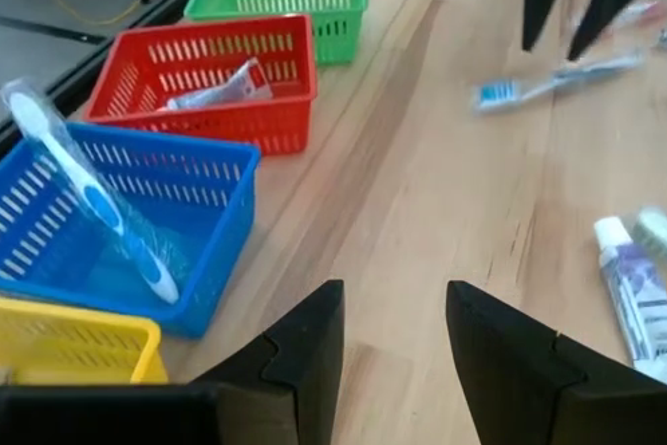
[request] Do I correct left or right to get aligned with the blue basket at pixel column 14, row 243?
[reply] Left!
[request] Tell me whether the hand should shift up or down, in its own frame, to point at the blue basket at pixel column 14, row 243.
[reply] Go down.
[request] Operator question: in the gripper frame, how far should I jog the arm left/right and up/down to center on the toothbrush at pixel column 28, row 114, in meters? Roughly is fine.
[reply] It's 0.20 meters left and 0.03 meters up in the gripper's frame.
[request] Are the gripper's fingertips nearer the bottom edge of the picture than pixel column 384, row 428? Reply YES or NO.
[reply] NO.
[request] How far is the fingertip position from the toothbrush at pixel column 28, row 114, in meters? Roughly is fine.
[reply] Around 0.26 meters to the toothbrush at pixel column 28, row 114.
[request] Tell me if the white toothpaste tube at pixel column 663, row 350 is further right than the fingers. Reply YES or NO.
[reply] YES.
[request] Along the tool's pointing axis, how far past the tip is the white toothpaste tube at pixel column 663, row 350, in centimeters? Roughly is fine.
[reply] Looks like 9 centimeters.
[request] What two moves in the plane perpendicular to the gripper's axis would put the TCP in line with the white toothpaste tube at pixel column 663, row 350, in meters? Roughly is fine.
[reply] Go 0.15 meters right and 0.08 meters down.
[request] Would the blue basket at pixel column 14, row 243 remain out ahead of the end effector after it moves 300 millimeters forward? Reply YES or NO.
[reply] NO.
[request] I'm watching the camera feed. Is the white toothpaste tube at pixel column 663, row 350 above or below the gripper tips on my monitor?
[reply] In the picture, the white toothpaste tube at pixel column 663, row 350 is below the gripper tips.
